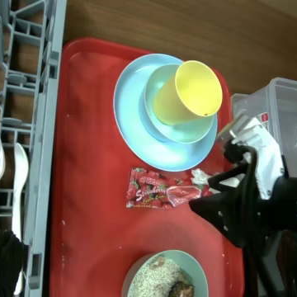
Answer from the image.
Along the approach vector, what's the offset from the TCP to the small yellow cup at (198, 89)? 0.281 m
Say whether the light blue bowl at (195, 130) is less than 0.2 m from the pincer tips. (Y/N) N
how far is the small yellow cup at (198, 89) off the gripper centerline, left or right? right: 0.064 m
